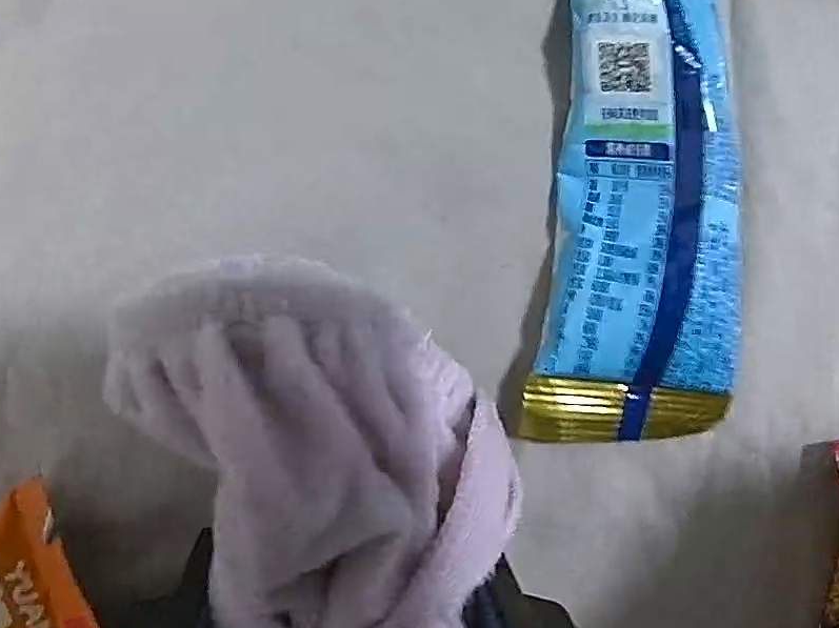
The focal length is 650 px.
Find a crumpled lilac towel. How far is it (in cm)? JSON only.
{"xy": [326, 502], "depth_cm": 8.4}
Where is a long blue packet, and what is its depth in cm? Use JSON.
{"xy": [642, 134], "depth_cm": 11.5}
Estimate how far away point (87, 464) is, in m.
0.125
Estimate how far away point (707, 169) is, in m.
0.115
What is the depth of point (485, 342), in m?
0.124
